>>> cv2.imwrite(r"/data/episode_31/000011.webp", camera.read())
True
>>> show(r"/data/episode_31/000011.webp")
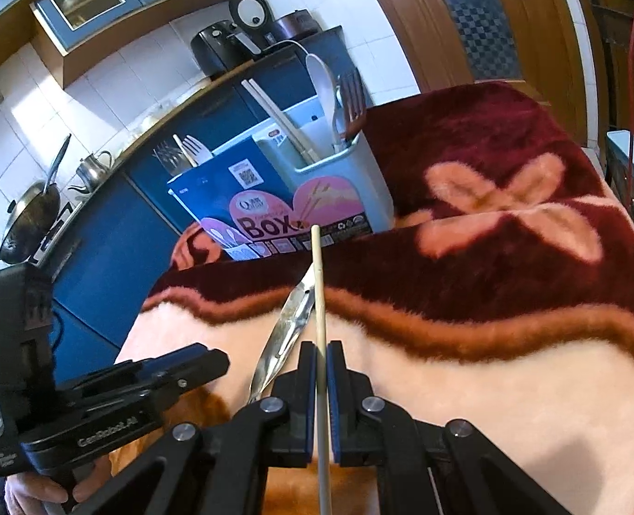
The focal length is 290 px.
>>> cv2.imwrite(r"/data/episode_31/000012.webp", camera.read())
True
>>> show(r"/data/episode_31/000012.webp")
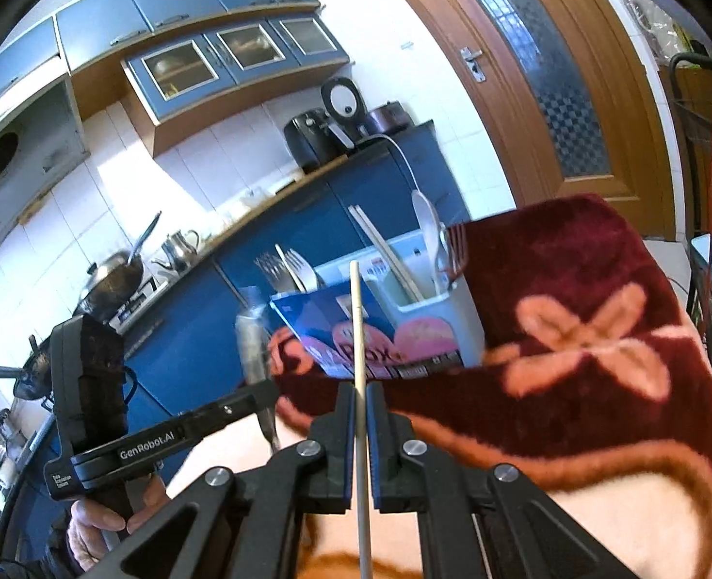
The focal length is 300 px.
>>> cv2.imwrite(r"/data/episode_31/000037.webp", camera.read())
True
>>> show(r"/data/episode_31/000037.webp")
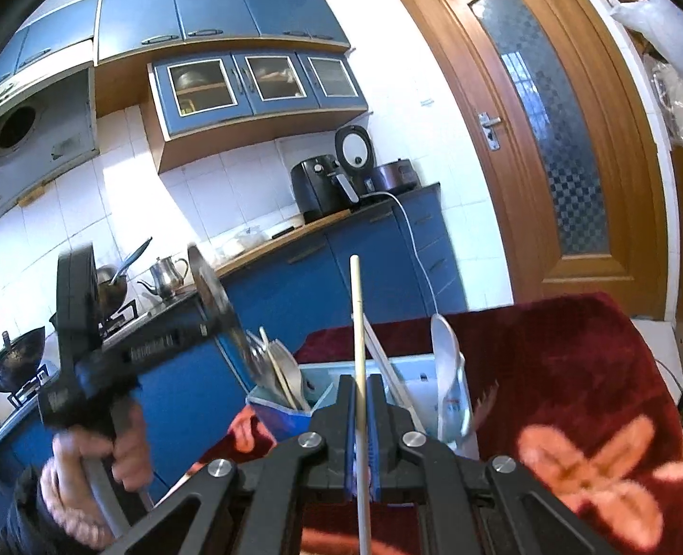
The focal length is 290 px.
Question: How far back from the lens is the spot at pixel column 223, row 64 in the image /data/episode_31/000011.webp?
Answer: 95.0 cm

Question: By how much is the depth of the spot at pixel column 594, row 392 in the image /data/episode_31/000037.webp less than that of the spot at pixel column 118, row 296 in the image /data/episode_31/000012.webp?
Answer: 49.1 cm

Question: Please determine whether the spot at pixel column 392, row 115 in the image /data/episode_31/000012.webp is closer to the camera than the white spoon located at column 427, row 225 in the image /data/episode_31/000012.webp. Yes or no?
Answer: no

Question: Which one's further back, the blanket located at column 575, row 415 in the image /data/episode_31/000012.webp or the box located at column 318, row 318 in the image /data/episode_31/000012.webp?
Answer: the box

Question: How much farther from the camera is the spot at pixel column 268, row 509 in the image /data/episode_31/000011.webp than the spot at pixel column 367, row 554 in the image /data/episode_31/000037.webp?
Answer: 3.7 cm

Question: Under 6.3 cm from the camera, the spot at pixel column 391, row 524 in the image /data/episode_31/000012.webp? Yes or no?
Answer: no

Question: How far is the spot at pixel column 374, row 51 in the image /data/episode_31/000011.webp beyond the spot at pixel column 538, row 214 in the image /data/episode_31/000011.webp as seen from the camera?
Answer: 99.7 cm

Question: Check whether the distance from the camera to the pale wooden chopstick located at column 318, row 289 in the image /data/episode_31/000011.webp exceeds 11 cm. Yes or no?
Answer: yes

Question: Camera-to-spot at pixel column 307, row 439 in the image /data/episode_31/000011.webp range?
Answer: 6.6 cm

